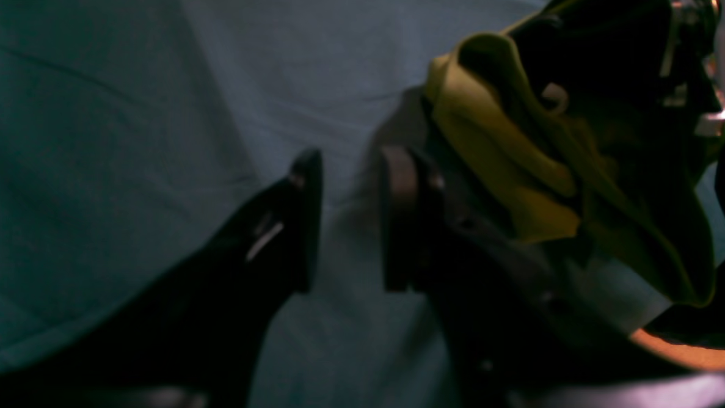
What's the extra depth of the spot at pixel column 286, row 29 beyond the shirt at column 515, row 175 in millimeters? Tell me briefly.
by 51 mm
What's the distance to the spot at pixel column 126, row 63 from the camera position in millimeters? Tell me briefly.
It's about 221 mm away.
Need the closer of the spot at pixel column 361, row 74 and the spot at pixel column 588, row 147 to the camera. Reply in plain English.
The spot at pixel column 588, row 147, by the look of it.
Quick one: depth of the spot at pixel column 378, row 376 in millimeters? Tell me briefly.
207 mm from the camera.
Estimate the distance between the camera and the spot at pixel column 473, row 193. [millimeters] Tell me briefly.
I'd say 220 mm.
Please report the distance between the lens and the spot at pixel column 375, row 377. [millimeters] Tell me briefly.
About 207 mm.
